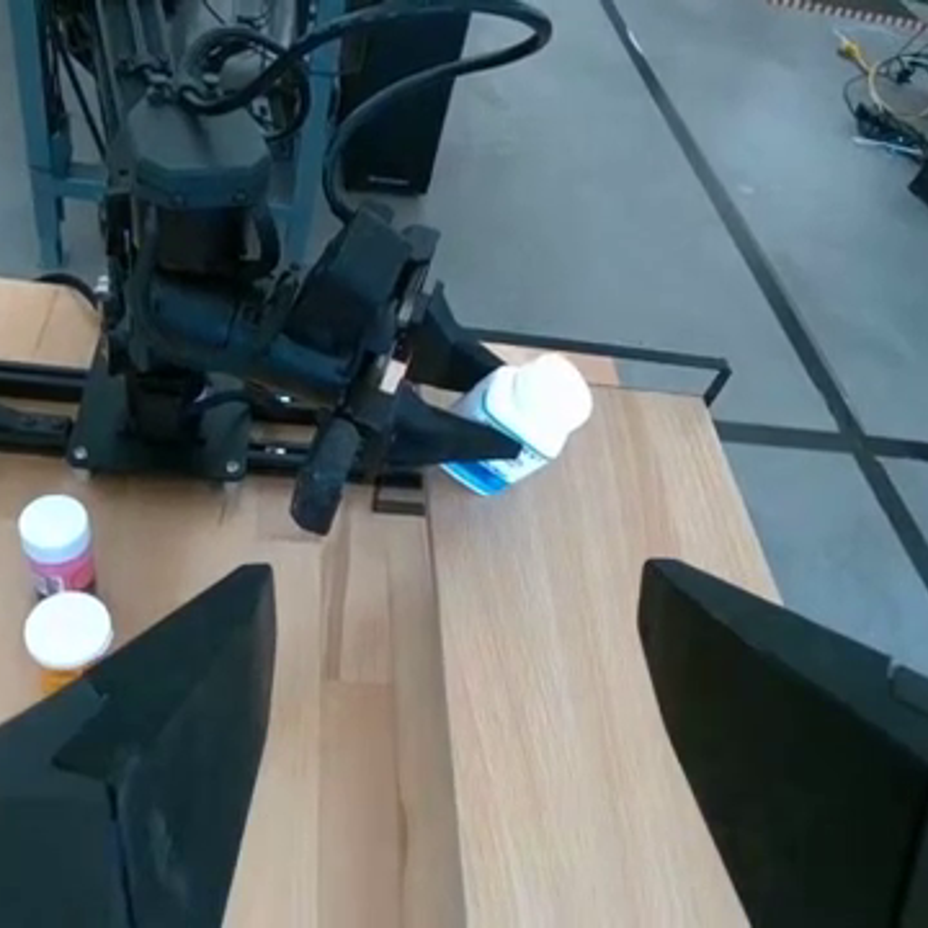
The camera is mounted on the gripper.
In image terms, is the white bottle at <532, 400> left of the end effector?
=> nope
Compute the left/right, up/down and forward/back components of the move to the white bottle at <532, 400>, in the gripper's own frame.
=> 2.4 in right, then 2.6 in down, then 12.3 in forward
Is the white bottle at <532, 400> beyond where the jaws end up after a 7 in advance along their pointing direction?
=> yep
